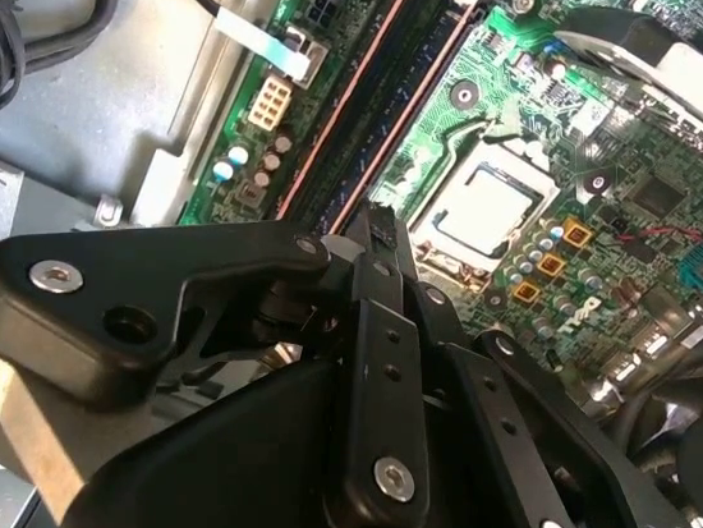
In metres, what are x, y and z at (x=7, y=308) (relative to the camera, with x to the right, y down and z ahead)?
(-0.043, 0.006, 0.064)

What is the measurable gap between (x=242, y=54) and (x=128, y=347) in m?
0.171

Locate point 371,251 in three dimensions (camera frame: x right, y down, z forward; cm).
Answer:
(0.5, -0.3, 12.6)

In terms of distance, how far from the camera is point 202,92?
0.219 m

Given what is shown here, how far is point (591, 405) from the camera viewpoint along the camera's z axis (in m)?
0.268

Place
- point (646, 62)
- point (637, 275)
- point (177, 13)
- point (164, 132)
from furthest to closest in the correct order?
point (637, 275) → point (164, 132) → point (177, 13) → point (646, 62)

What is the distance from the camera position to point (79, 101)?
0.729 ft

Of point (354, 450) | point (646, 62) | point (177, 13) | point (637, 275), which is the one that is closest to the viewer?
point (354, 450)

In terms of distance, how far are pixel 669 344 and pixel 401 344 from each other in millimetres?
236

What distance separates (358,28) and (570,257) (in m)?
0.148

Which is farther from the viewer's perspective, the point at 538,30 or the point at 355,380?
the point at 538,30

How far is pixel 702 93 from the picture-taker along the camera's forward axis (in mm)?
137

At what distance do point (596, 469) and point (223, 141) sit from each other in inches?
7.15

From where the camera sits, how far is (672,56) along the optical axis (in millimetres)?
133

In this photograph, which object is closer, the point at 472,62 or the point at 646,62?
the point at 646,62

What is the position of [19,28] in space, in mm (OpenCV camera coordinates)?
(-122, -87, 186)

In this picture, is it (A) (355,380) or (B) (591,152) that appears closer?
(A) (355,380)

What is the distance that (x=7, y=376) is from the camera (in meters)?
0.067

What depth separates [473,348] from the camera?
0.115 meters

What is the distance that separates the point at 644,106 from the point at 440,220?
93mm

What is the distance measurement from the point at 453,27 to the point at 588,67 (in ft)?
0.163

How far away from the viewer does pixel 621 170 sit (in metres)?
0.223

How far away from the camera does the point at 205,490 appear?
58 millimetres
